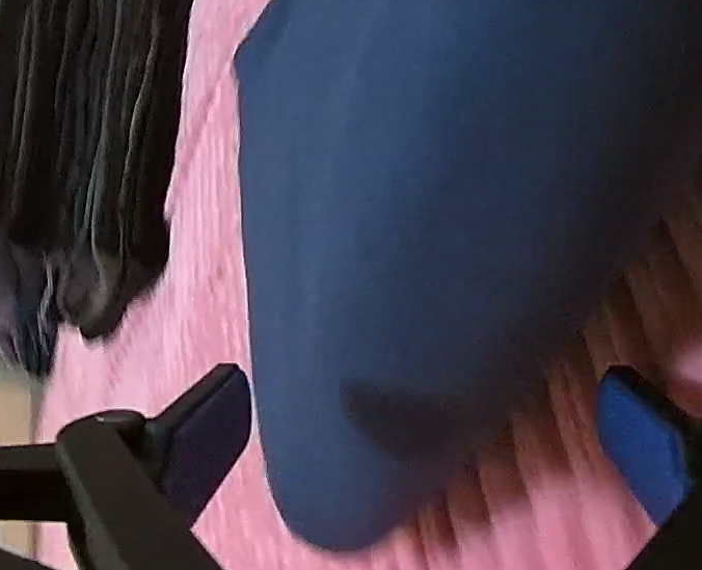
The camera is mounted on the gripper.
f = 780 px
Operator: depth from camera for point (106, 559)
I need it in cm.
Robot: About 7.5 centimeters
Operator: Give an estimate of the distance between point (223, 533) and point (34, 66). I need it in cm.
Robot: About 45.3 centimeters
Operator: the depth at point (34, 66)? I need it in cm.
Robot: About 61.3 centimeters
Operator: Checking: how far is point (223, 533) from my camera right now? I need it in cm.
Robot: About 34.7 centimeters
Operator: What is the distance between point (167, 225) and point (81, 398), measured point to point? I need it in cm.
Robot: About 46.6 centimeters
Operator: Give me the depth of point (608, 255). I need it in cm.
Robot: About 12.1 centimeters
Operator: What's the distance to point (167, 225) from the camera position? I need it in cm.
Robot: About 57.9 centimeters
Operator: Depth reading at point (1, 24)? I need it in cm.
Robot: About 61.8 centimeters
